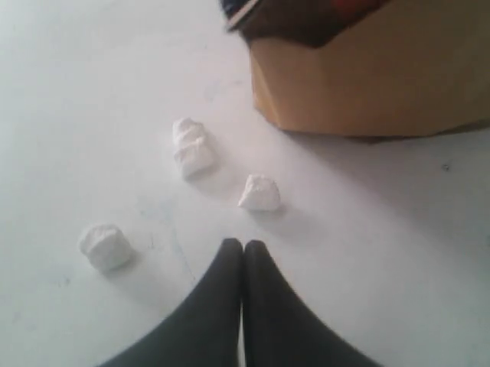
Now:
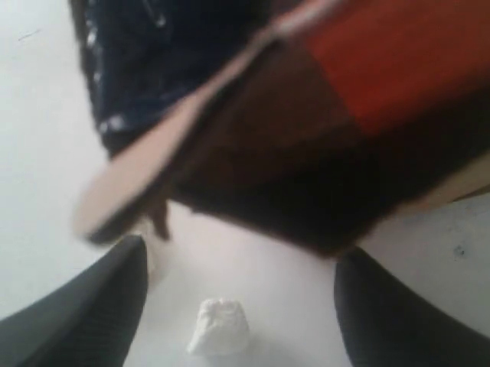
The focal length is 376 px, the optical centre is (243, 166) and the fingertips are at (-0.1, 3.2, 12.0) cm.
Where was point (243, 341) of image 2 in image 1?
[276, 201]
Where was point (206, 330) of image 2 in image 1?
[251, 191]
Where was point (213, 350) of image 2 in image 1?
[256, 206]
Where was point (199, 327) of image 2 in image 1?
[246, 190]
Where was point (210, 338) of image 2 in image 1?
[254, 196]
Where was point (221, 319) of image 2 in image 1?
[261, 186]
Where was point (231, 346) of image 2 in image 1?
[267, 204]
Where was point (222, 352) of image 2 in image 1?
[261, 209]
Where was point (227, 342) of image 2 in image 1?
[265, 200]
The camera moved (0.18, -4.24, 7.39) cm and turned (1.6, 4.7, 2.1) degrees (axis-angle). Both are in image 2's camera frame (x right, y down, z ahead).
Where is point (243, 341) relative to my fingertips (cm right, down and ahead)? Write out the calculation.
Match in image 1: (276, 201)
Lens distortion: small
Without the rotation = (276, 201) rotated by (-1.6, -4.7, -2.1) degrees = (247, 211)
Shift in y = 211 - 341 = -130 px
Pixels from centre = 211 - 166 = 45 px
Depth = (focal length · move down - pixels from centre · move ahead) / shift = (376 · (-4.24) - 45 · 7.39) / (-130) = (-1594.24 - 332.55) / (-130) = -1926.79 / (-130) = 14.8 cm
Right of the camera = (x - centre x) · depth / focal length = (243 - 243) · 14.8 / 376 = 0.0 cm
Down from the camera = (y - centre y) · depth / focal length = (341 - 166) · 14.8 / 376 = 6.9 cm
Offset = (right, down, depth) - fingertips = (0.0, 6.9, 14.8) - (-0.1, 3.2, 12.0) = (0.1, 3.7, 2.8) cm
Would closing now pinch that exact spot? no
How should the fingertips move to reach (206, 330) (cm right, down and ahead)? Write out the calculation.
Match in image 1: (251, 191)
Lens distortion: small
Without the rotation = (251, 191) rotated by (-1.6, -4.7, -2.1) degrees = (221, 202)
Shift in y = 202 - 330 = -128 px
Pixels from centre = 202 - 166 = 36 px
Depth = (focal length · move down - pixels from centre · move ahead) / shift = (376 · (-4.24) - 36 · 7.39) / (-128) = (-1594.24 - 266.04) / (-128) = -1860.28 / (-128) = 14.5 cm
Right of the camera = (x - centre x) · depth / focal length = (206 - 243) · 14.5 / 376 = -1.4 cm
Down from the camera = (y - centre y) · depth / focal length = (330 - 166) · 14.5 / 376 = 6.3 cm
Offset = (right, down, depth) - fingertips = (-1.4, 6.3, 14.5) - (-0.1, 3.2, 12.0) = (-1.3, 3.1, 2.5) cm
Would closing now pinch that exact spot? no
